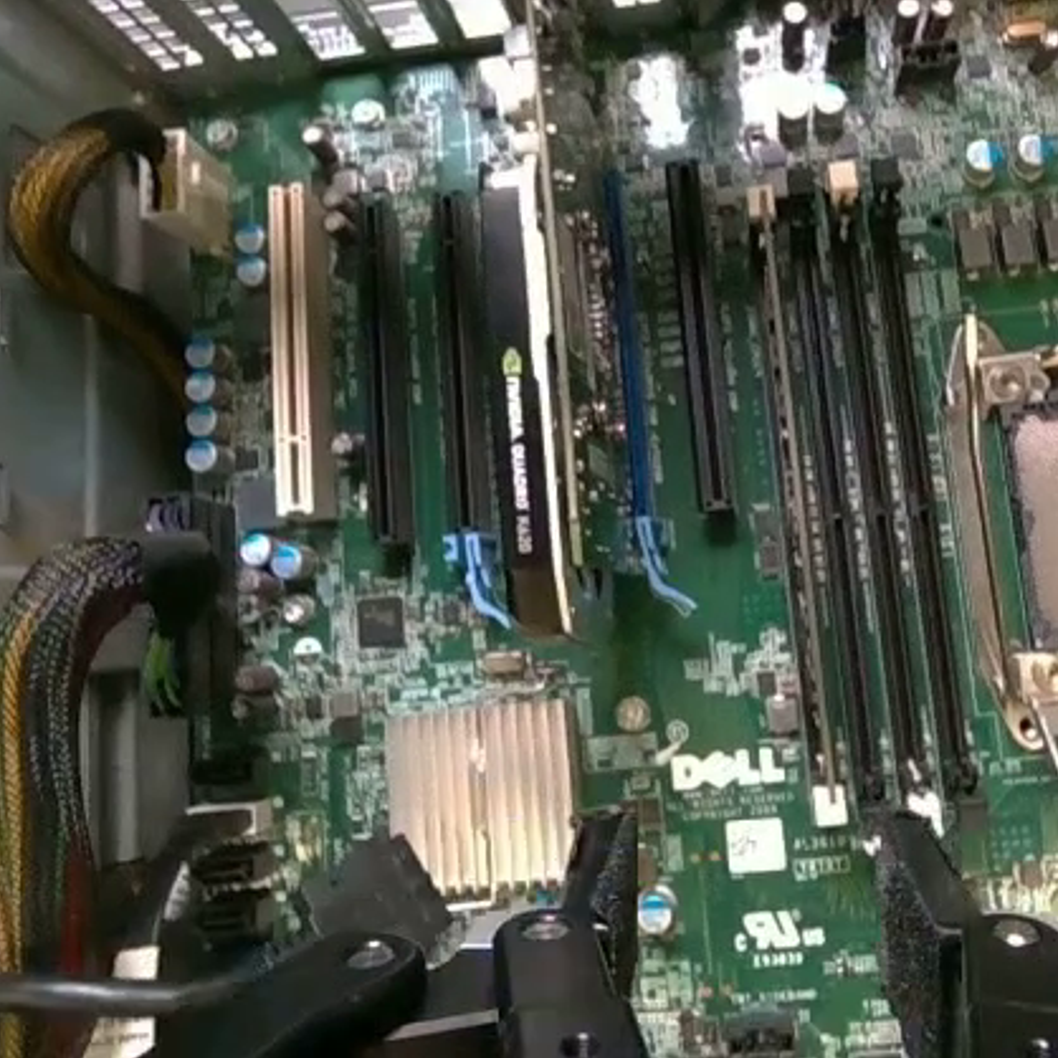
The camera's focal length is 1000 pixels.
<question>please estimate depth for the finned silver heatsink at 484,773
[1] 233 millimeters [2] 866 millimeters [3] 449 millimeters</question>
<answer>[1]</answer>
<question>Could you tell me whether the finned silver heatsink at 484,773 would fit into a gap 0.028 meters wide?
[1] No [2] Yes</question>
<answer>[1]</answer>
